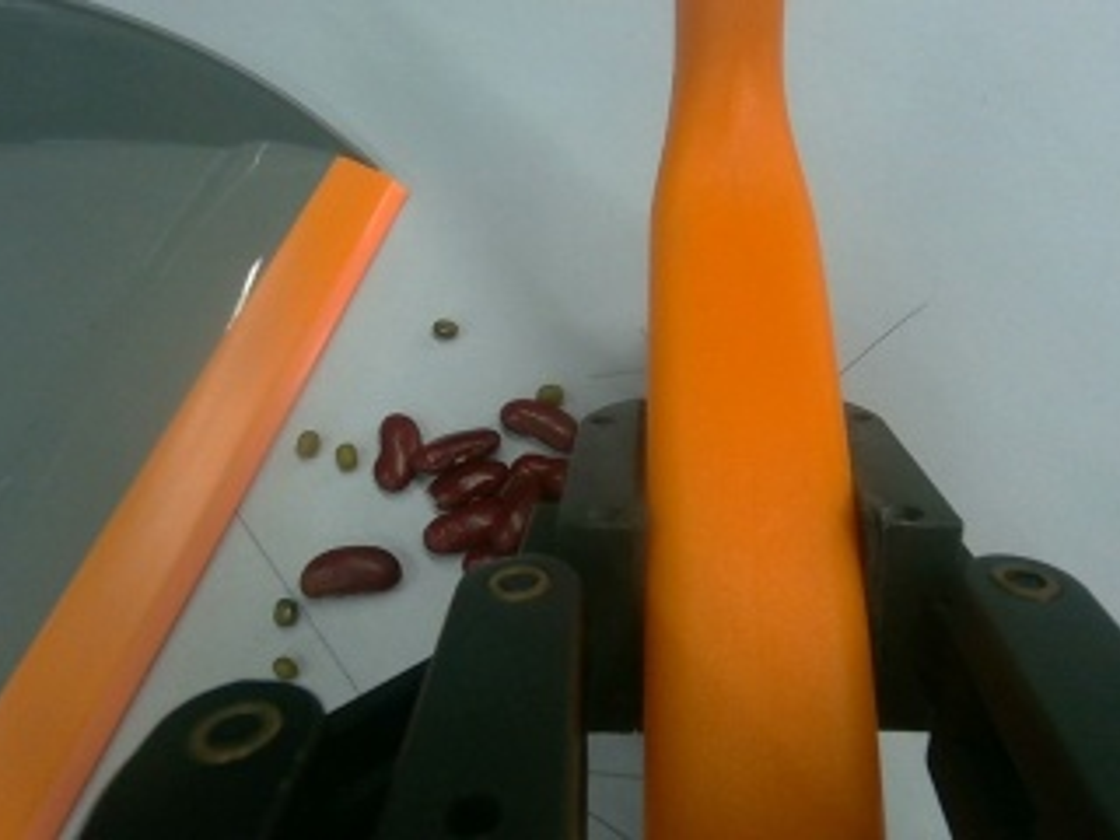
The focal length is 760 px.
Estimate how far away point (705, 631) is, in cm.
7.6
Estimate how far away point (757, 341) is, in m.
0.094
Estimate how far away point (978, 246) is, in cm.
18.4
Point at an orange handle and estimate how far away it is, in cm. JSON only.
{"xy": [757, 715], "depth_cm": 7.1}
